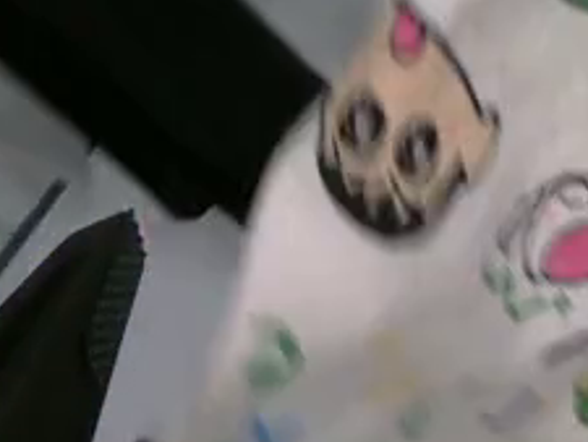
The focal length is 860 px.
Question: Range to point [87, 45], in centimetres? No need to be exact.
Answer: 68

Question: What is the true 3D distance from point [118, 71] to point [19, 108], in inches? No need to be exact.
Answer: 35

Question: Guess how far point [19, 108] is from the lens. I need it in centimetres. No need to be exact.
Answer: 154

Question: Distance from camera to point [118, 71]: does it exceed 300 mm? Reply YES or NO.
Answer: YES

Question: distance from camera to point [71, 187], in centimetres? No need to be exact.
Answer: 166

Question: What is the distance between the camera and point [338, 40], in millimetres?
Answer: 1520

